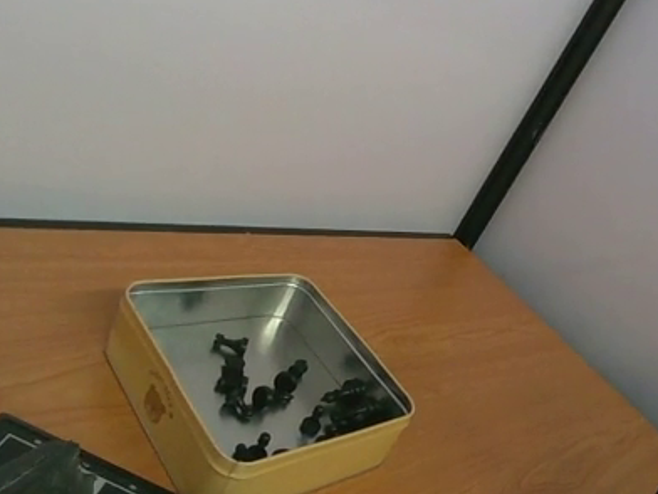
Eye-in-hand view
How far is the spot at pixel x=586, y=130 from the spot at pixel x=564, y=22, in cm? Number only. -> 15.4
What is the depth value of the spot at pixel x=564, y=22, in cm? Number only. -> 88.6
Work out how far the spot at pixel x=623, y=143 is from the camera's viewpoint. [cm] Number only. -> 87.8
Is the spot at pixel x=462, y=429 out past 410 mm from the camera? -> Yes.
